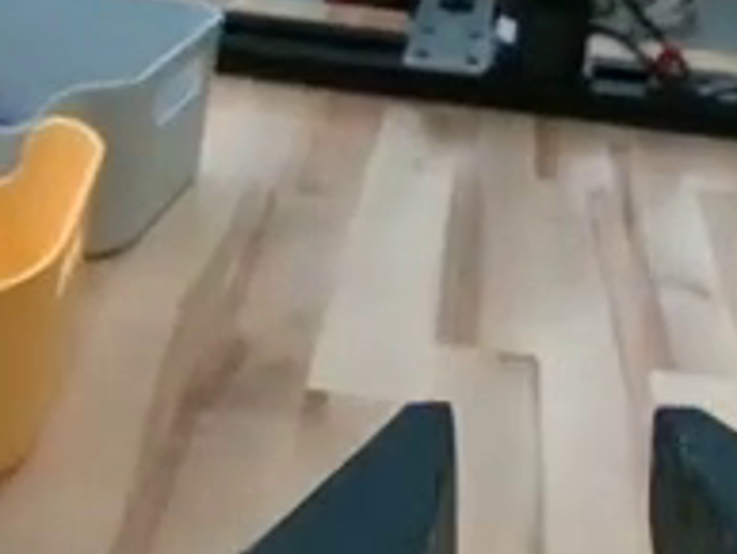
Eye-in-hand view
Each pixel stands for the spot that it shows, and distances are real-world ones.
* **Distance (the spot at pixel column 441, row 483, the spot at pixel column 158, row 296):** 43.6 cm.
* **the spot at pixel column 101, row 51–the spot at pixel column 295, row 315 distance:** 19.9 cm.
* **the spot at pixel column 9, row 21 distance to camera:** 63.4 cm.
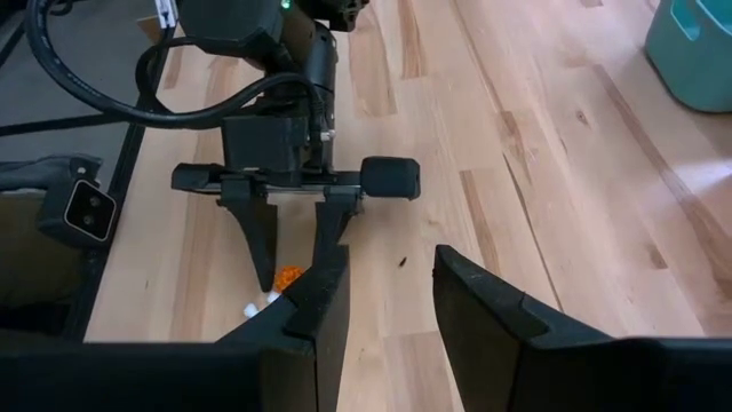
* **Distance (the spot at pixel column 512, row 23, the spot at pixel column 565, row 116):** 15.2 cm.
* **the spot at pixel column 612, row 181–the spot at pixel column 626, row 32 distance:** 20.8 cm.
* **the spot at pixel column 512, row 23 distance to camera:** 43.4 cm.
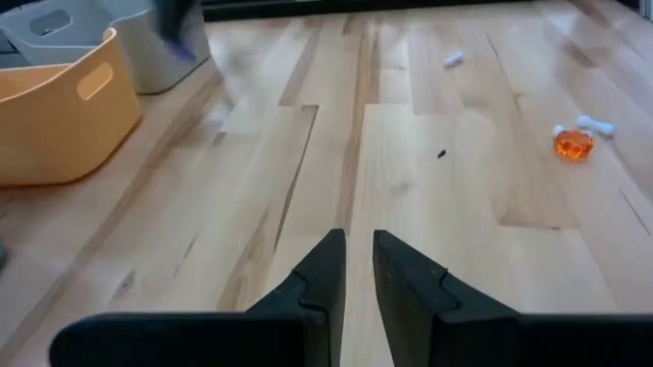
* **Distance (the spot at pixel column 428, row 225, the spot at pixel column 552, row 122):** 15.2 cm.
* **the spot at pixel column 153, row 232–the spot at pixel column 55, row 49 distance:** 28.2 cm.
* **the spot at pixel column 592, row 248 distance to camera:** 17.7 cm.
